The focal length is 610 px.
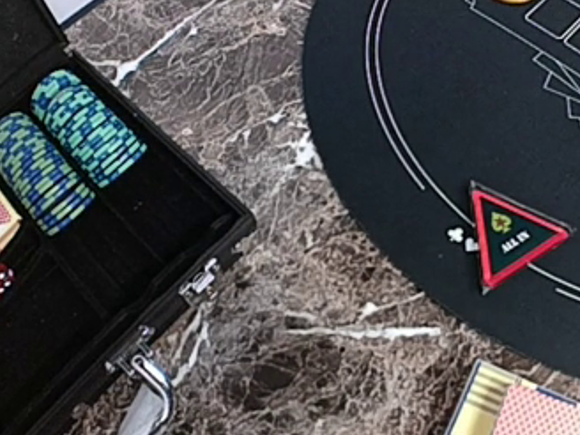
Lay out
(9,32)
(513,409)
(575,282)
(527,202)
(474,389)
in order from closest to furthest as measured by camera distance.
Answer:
(513,409), (474,389), (575,282), (527,202), (9,32)

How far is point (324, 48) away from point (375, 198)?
0.417 ft

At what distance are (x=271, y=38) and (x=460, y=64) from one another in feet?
0.453

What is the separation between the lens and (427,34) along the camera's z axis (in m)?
0.418

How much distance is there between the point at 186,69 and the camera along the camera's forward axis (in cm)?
43.1

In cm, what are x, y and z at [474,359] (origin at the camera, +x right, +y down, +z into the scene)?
(10.0, 7.7, 31.2)

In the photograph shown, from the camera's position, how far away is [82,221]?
14.03 inches

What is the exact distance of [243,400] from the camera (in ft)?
1.050

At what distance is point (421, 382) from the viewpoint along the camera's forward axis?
1.020 feet

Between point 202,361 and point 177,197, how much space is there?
9.6cm

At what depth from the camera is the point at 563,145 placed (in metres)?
0.362

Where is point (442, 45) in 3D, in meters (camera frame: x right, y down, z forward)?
(0.106, -0.124, 0.411)

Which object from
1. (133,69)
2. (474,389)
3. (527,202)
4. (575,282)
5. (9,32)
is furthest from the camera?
(133,69)

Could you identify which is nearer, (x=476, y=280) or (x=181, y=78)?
(x=476, y=280)

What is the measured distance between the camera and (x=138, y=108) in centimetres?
37.9

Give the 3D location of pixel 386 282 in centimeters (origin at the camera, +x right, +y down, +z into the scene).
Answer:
(5.5, 3.7, 34.0)

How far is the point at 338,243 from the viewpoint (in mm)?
354

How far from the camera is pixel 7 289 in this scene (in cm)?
35.2

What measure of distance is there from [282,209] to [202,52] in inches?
5.84

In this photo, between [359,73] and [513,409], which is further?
[359,73]

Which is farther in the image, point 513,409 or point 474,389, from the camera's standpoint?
point 474,389

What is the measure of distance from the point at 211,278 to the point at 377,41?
212mm

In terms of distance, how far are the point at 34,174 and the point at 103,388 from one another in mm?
137
